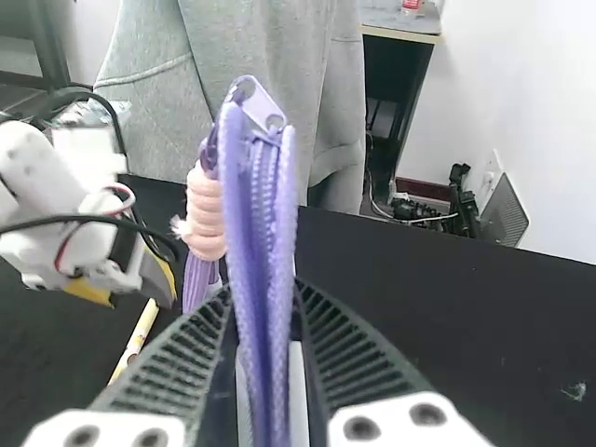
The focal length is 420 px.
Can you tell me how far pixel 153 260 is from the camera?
30.9cm

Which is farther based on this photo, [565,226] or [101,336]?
[565,226]

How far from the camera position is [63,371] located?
30.0 cm

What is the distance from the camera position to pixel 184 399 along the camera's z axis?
0.084 meters

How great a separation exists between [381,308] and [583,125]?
618mm

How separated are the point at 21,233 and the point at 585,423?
1.334 feet

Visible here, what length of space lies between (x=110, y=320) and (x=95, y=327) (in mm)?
11

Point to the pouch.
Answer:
(256, 214)

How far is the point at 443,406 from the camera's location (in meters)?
0.080

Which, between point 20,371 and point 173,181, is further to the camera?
point 173,181

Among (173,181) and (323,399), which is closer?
(323,399)

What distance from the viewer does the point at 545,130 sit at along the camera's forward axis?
0.856 m

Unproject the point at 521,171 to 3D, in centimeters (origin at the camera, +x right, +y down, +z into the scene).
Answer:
(49.7, -10.1, 91.4)

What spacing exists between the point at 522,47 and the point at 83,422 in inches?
45.83

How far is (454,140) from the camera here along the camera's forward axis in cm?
124.0

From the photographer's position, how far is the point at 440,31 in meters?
1.154

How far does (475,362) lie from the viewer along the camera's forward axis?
0.344 m

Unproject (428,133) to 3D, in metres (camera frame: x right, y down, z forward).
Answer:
(0.425, -0.264, 1.309)
